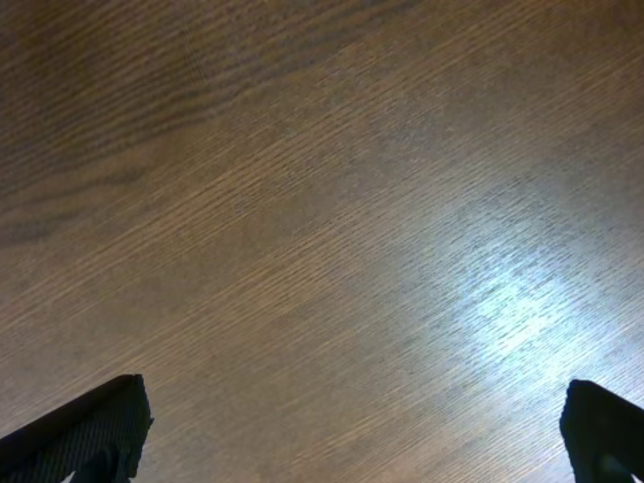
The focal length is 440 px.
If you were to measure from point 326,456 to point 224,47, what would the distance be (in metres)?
0.232

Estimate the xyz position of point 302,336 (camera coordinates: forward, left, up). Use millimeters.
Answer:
(241, 10, -52)

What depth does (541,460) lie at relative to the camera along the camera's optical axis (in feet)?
0.908

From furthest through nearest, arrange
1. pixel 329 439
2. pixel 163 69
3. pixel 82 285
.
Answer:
pixel 329 439 → pixel 82 285 → pixel 163 69

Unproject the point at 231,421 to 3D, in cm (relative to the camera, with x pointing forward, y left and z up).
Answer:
(25.1, 5.1, -10.3)

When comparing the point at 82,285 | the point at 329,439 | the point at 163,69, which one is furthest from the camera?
the point at 329,439

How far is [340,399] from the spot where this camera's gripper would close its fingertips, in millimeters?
168

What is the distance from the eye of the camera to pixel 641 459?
0.217 ft

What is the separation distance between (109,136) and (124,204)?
0.106 ft

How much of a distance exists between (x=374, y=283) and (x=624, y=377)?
180 mm

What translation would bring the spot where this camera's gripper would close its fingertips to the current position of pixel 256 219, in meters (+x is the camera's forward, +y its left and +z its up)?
(0.127, 0.039, 0.046)

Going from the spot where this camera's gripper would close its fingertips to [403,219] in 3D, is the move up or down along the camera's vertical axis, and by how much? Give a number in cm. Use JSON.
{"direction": "up", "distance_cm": 4.6}

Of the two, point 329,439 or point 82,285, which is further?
point 329,439

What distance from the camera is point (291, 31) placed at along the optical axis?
0.201 metres

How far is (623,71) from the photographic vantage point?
21.7 cm

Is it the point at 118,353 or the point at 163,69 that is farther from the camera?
the point at 118,353

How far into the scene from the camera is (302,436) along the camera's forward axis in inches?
10.14

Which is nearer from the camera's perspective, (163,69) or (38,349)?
(163,69)

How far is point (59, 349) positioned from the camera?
0.233 meters

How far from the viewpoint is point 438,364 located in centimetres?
25.2

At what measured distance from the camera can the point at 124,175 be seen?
0.212m

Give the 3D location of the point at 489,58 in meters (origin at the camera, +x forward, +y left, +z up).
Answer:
(0.210, -0.083, 0.091)

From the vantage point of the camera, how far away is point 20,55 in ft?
0.645

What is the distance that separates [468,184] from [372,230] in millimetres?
57

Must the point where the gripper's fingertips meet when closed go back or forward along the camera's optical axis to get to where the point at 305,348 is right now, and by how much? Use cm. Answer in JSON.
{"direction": "forward", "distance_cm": 14.8}

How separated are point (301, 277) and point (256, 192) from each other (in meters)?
0.050

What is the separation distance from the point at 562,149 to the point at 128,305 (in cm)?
24.3
